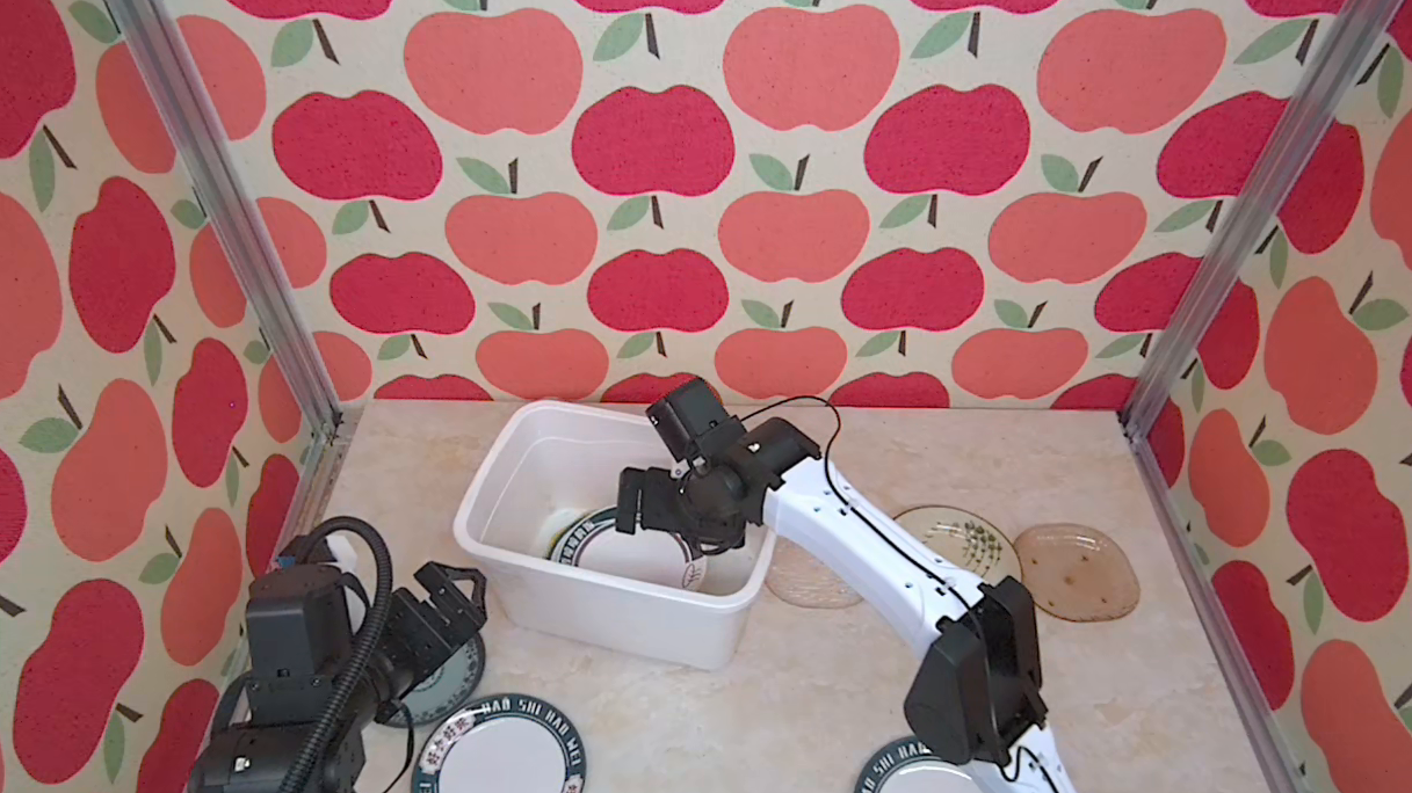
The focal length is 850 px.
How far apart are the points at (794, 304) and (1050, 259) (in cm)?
32.7
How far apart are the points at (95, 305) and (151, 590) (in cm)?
28.5
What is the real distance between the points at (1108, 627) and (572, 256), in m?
0.80
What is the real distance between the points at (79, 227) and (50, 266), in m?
0.05
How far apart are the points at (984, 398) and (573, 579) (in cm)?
72.7
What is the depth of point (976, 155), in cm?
98.8
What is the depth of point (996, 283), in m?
1.11
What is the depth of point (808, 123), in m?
0.97
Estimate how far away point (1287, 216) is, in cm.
97.9
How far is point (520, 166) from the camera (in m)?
0.99
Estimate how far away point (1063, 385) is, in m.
1.24
